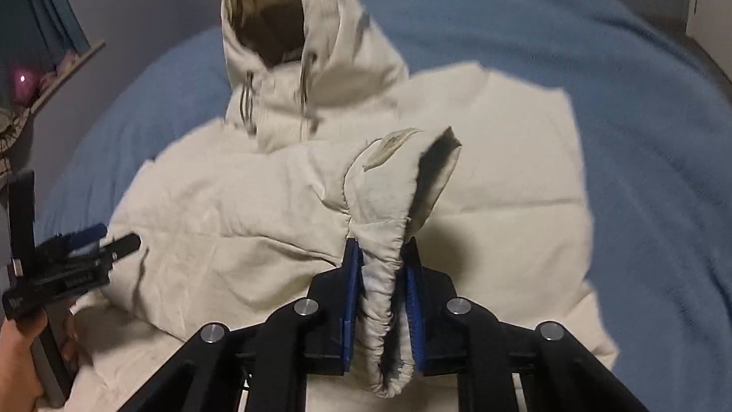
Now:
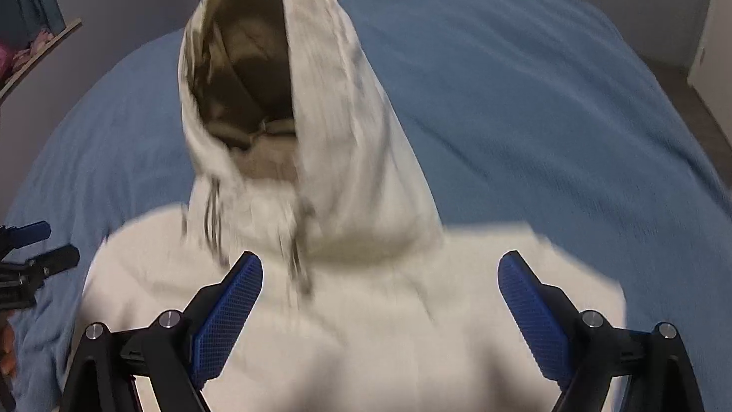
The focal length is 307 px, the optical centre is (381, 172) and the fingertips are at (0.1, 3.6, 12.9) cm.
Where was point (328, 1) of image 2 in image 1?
out of view
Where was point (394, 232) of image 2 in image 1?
[373, 74]
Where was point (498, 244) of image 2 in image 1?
[451, 73]
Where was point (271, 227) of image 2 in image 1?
[289, 91]
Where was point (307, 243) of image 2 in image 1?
[313, 88]
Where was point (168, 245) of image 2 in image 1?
[209, 137]
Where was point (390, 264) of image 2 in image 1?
[372, 97]
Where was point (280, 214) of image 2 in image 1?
[295, 80]
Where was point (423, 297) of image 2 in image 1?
[395, 108]
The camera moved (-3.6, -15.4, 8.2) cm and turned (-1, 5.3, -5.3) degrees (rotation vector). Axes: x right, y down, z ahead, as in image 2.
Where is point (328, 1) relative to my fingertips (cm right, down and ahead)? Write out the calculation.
Match in image 1: out of view, so can't triangulate
Estimated depth ≈ 20.6 cm
Right of the camera ≈ -4.1 cm
Down from the camera ≈ -13.1 cm
From the fingertips = (right, down, depth) − fingertips = (-4.1, -13.1, 20.6) − (0.1, 3.6, 12.9) = (-4.2, -16.7, 7.7) cm
Between the fingers? no
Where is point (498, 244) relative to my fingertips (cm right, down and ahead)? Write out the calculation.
Match in image 1: (451, 73)
Lens distortion: too large to triangulate
Estimated depth ≈ 21.4 cm
Right of the camera ≈ 8.8 cm
Down from the camera ≈ 5.4 cm
From the fingertips = (right, down, depth) − fingertips = (8.8, 5.4, 21.4) − (0.1, 3.6, 12.9) = (8.7, 1.8, 8.5) cm
Between the fingers? no
